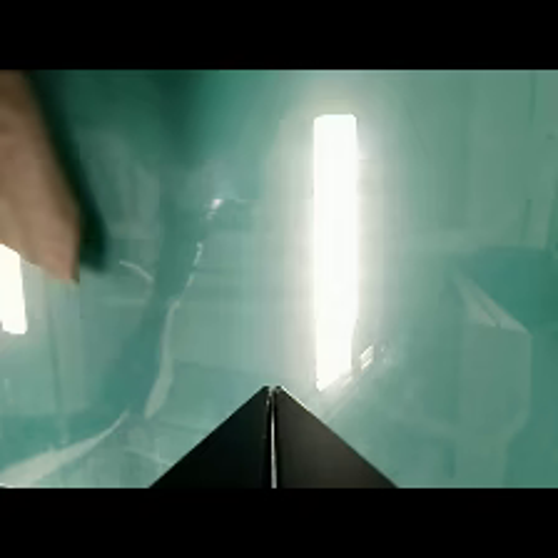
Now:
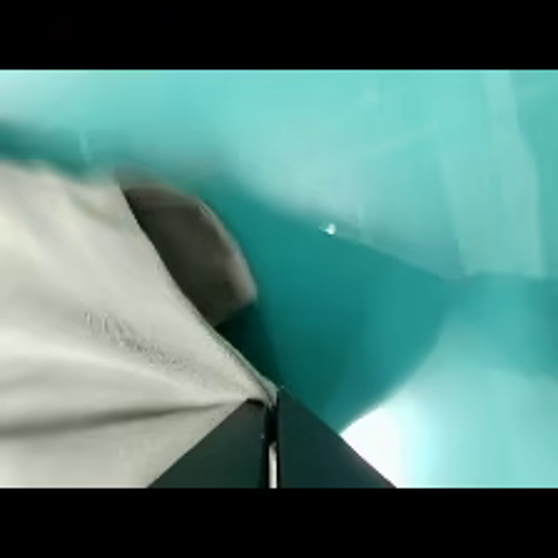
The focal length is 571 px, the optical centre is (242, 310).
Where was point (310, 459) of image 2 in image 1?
on the gripper
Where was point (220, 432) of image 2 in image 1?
on the gripper
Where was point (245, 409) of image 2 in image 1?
on the gripper
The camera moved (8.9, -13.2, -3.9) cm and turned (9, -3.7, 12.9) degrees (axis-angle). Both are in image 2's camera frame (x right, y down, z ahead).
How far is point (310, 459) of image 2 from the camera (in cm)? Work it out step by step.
Same point in image 1: it moves with the camera, so can't triangulate
Depth by eye ~ 11.7 cm
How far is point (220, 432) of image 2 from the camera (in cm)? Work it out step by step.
Same point in image 1: it moves with the camera, so can't triangulate
Depth by eye ~ 13.3 cm
